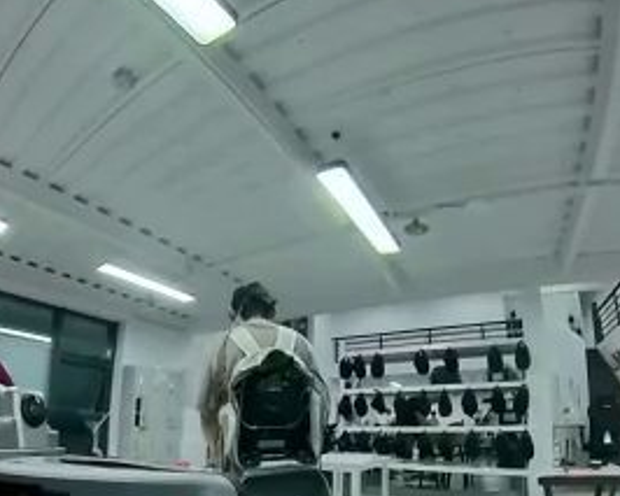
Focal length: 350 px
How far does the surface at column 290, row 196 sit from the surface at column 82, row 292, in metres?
It comes to 3.589 m.
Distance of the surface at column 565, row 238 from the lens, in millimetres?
It's roughly 3179 mm from the lens.
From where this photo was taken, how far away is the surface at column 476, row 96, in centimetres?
About 215.4 cm.
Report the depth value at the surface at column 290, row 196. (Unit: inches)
Around 125.1 in.
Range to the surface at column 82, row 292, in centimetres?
About 469.6 cm from the camera.
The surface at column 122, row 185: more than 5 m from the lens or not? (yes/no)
No
